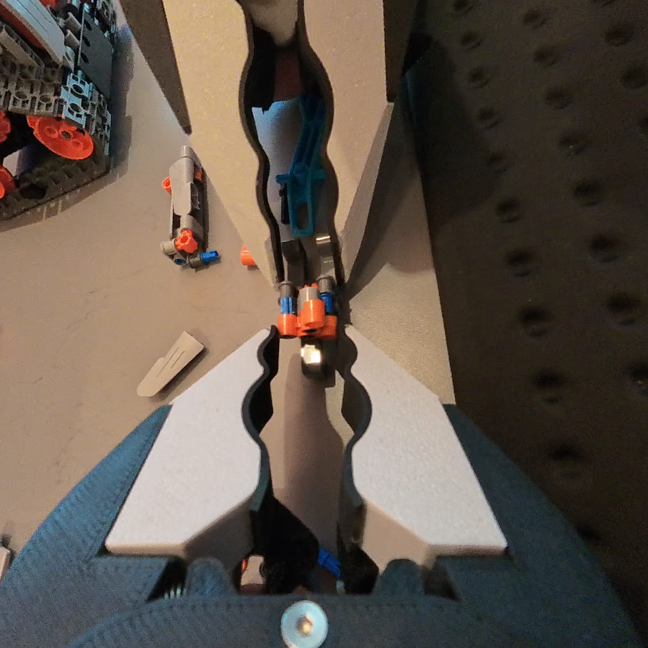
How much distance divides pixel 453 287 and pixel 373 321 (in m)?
0.035

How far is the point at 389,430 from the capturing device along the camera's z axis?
8.4cm

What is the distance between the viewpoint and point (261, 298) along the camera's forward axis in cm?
18.4

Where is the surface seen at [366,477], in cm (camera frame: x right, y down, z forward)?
(0.8, 3.1, 7.2)

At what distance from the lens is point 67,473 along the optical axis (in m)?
0.177

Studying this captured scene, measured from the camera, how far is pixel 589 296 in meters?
0.122

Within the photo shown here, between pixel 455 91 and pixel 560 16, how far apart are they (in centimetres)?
4.6

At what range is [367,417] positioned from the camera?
0.292ft

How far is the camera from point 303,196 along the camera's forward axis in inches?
7.47

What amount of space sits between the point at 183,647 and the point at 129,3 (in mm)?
169

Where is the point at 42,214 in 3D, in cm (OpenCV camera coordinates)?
(-19.9, -7.5, 26.5)

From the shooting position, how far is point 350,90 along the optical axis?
0.135 meters

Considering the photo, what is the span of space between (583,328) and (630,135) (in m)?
0.072

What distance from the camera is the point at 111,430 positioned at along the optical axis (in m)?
0.180

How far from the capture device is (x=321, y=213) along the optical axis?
0.640ft

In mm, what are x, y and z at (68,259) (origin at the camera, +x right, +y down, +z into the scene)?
(-165, -40, 239)

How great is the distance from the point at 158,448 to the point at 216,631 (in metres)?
0.042
